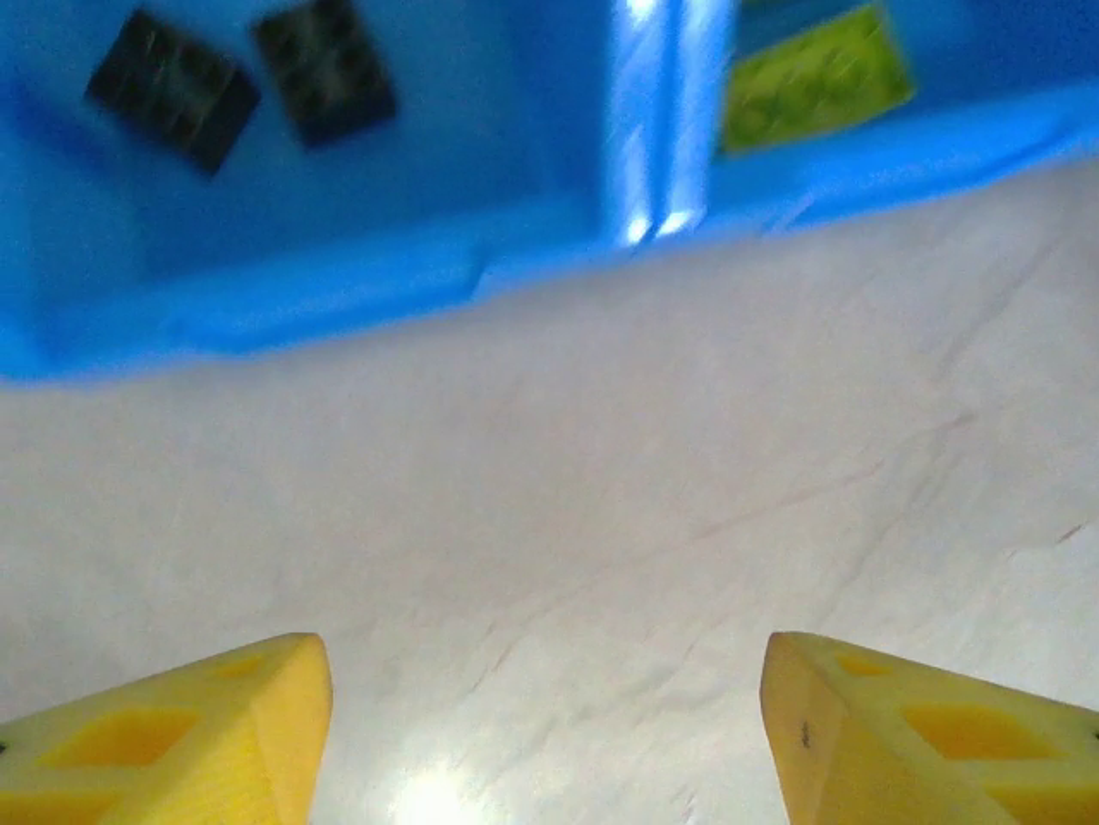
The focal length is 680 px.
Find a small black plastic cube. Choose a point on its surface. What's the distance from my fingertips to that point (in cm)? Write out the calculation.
Where the fingertips would meet: at (545, 670), depth ≈ 9.3 cm
Small black plastic cube: at (181, 93), depth ≈ 18.4 cm
Forward = object depth - fingertip depth = 18.4 - 9.3 = 9.1 cm
Right of the fingertips ≈ -10.0 cm
Down from the fingertips ≈ -12.4 cm
Straight-line distance = sqrt(forward^2 + right^2 + down^2) = sqrt(9.1^2 + (-10.0)^2 + (-12.4)^2) = 18.3 cm
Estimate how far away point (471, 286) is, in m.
0.171
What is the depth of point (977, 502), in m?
0.226
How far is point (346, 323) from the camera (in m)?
0.177
